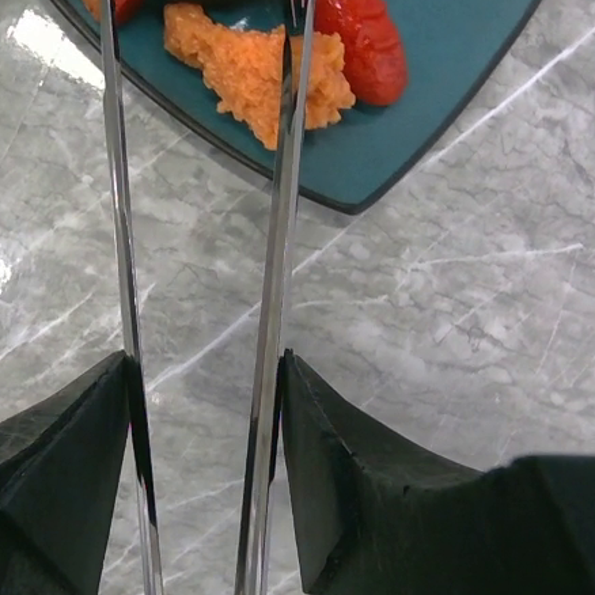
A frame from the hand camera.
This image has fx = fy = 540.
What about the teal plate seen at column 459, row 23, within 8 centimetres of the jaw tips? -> Nope.
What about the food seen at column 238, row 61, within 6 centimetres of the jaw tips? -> Nope.
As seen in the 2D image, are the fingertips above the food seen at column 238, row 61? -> Nope.
